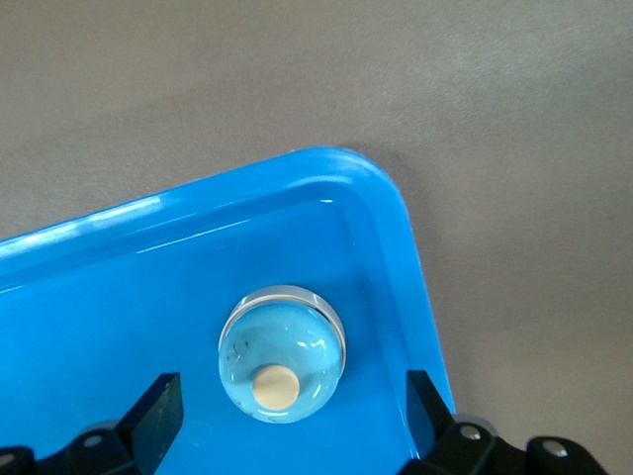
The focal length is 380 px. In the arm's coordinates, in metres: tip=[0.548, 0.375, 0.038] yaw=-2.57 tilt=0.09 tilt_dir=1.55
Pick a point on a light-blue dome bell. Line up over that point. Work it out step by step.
Light-blue dome bell: at (281, 354)
Where the gripper would land: (293, 378)
Gap right in the picture ≈ -0.005 m
Gap up in the picture ≈ 0.010 m
Picture right, in the arm's axes = (cos(yaw), sin(yaw)) = (cos(-2.57), sin(-2.57)) = (-0.841, -0.541)
Picture up, in the arm's axes = (-sin(yaw), cos(yaw)) = (0.541, -0.841)
Move = gap right × picture right + gap up × picture up = -0.005 × (-0.841, -0.541) + 0.010 × (0.541, -0.841) = (0.010, -0.006) m
New position = tip + move = (0.548, 0.375) + (0.010, -0.006) = (0.558, 0.369) m
Length of the move = √(0.010² + (-0.006)²) = 0.012 m
Already lined up (within 0.02 m)? 0.012 < 0.02, so yes
